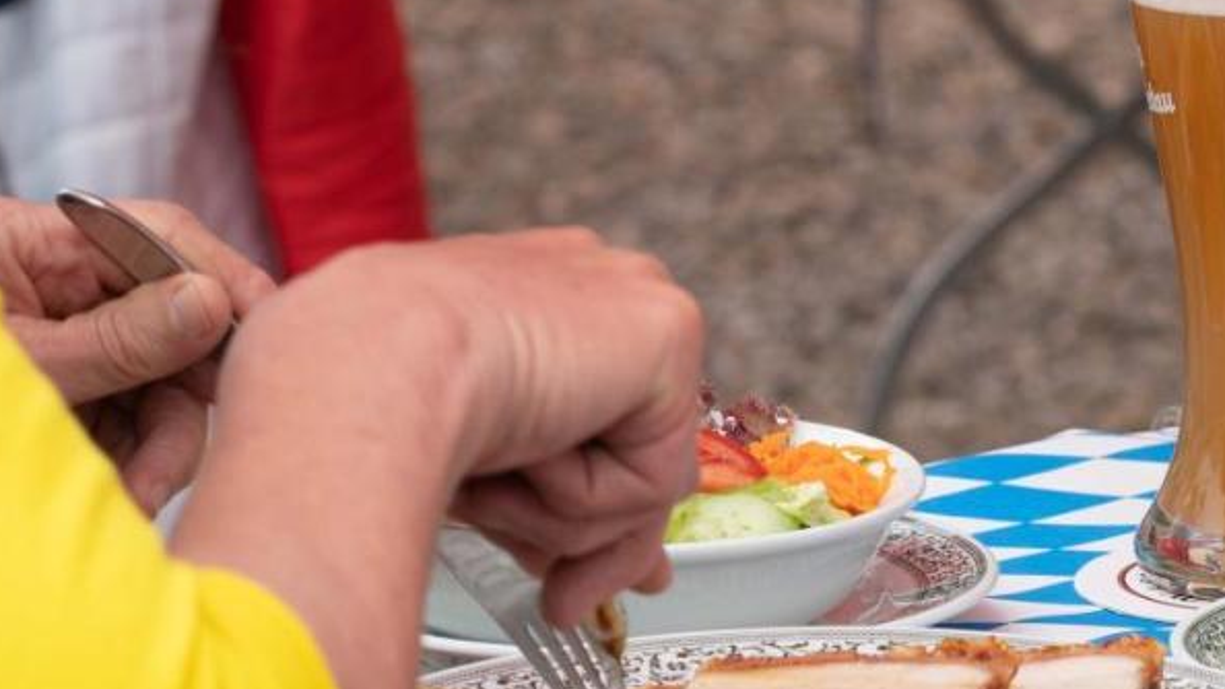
Depth estimate for the white saucer located at x=879, y=593, please. (in meters) ~1.49 metres
Of the point at x=363, y=306 and the point at x=747, y=279, which has the smaller depth? the point at x=363, y=306
From this vantage point, how far off is the point at x=949, y=176, in meters? ~4.58 metres
